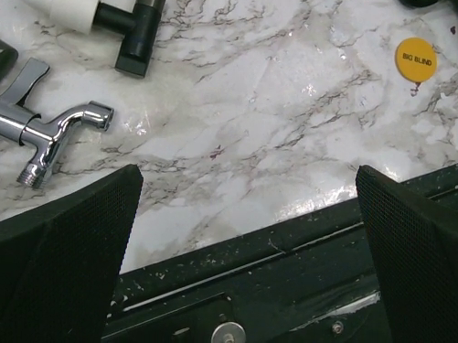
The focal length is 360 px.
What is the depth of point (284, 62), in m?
0.344
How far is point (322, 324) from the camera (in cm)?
32.3
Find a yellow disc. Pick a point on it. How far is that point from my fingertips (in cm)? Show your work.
Where the fingertips would meet: pixel (248, 173), depth ≈ 14.9 cm
Yellow disc: pixel (414, 54), depth ≈ 37.4 cm
Ahead = object depth − fingertip depth = 37.4 − 14.9 = 22.5 cm
Right of the fingertips ≈ 16.4 cm
Down from the fingertips ≈ -9.6 cm
Total distance = √(ahead² + right² + down²) = √(22.5² + 16.4² + (-9.6)²) = 29.5 cm
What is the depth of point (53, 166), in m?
0.277
